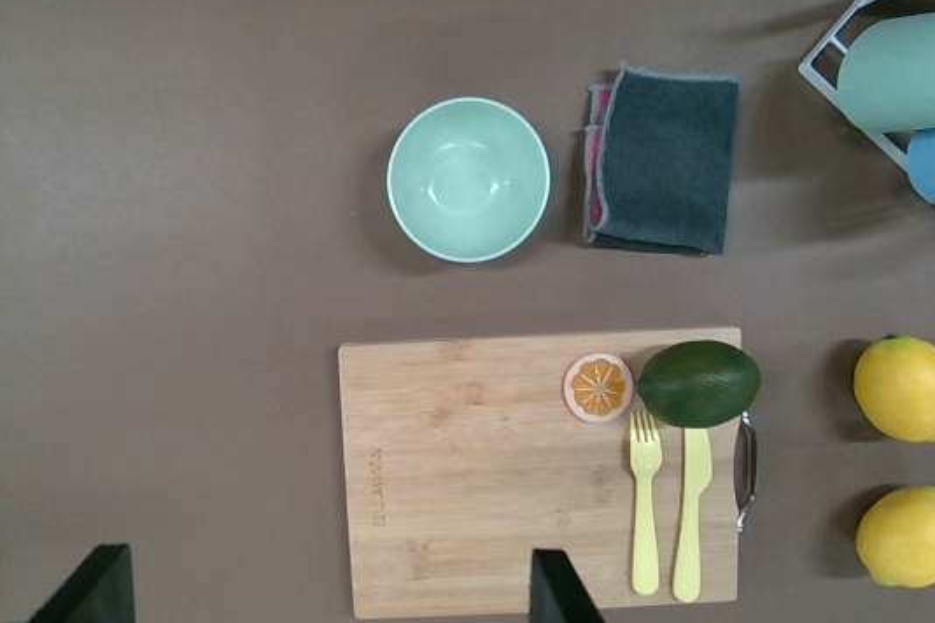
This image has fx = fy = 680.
Is the blue bowl's width under 5.2 cm? No
How far is the cutting board at pixel 473,469 from the blue bowl at pixel 470,163? Answer in centimeters. 25.0 cm
So how far away from us is the blue bowl in this picture? Answer in centimeters. 53.6 cm
